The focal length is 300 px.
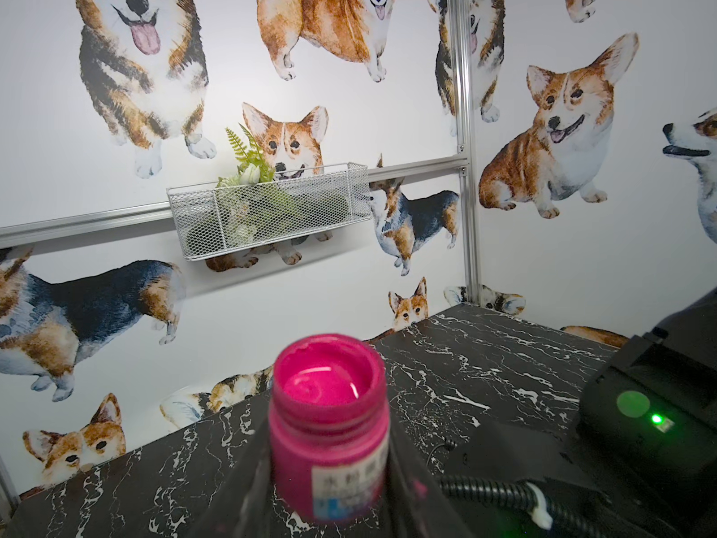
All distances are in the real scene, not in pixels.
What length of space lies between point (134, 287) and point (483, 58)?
1.025 metres

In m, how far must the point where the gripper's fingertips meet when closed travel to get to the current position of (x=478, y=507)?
0.134

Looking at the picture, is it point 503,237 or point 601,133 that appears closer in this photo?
point 601,133

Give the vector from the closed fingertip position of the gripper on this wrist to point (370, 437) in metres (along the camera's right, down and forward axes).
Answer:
(0.011, -0.011, -0.023)

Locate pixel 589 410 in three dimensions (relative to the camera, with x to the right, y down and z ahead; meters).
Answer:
(0.146, 0.085, 0.209)

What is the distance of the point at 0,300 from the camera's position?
17.39 inches

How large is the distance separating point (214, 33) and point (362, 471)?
0.761 metres

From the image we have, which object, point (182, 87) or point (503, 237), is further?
point (503, 237)

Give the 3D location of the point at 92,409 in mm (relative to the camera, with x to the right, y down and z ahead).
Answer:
(-503, 250, 532)

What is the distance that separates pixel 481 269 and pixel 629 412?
0.854m

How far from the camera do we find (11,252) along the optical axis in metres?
0.446

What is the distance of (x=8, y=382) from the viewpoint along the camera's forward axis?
0.455 metres

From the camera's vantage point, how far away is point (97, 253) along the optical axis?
0.512m

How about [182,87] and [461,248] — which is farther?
[461,248]

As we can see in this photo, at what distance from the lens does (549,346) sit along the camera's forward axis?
718 mm

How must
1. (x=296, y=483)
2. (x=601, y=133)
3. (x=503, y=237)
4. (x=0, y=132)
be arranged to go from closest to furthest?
(x=296, y=483)
(x=0, y=132)
(x=601, y=133)
(x=503, y=237)

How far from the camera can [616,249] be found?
71.6 cm

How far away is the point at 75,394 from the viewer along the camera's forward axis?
512mm

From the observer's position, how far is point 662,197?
639 mm

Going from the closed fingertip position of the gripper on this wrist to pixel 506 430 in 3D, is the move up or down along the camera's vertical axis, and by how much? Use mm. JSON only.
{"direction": "down", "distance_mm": 43}

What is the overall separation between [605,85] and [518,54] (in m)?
0.221

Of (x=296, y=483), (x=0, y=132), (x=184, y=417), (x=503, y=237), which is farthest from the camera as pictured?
(x=503, y=237)

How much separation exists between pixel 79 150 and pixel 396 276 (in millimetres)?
754

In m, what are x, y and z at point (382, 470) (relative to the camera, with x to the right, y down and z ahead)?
(0.006, 0.049, 0.080)

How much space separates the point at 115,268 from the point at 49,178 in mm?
172

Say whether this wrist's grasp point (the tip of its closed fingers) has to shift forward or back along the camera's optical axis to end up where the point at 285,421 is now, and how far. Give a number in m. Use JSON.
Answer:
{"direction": "back", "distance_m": 0.024}

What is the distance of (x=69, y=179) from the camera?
47.9cm
